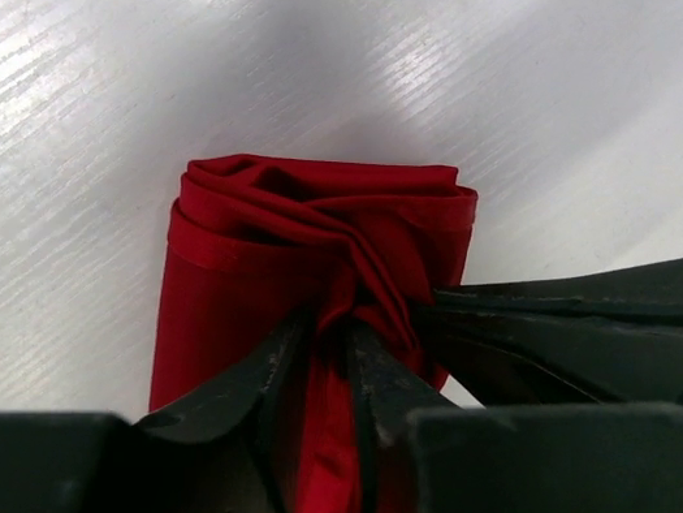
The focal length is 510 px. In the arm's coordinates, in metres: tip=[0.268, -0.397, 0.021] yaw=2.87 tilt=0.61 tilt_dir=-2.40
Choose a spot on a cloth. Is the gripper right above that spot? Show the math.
Cloth: at (271, 236)
Going straight down, the gripper lands at: (325, 321)
Error right in the picture ≈ -0.016 m
Error up in the picture ≈ 0.031 m
Picture right, in the arm's axes = (cos(yaw), sin(yaw)) = (cos(2.87), sin(2.87)) = (-0.963, 0.268)
Picture up, in the arm's axes = (-sin(yaw), cos(yaw)) = (-0.268, -0.963)
Move = error right × picture right + error up × picture up = -0.016 × (-0.963, 0.268) + 0.031 × (-0.268, -0.963) = (0.007, -0.034) m
Goal = tip + move = (0.268, -0.397) + (0.007, -0.034) = (0.275, -0.431) m
Distance to move = √(0.007² + (-0.034)²) = 0.035 m
Lined up (within 0.02 m)? 0.035 ≥ 0.02, so no
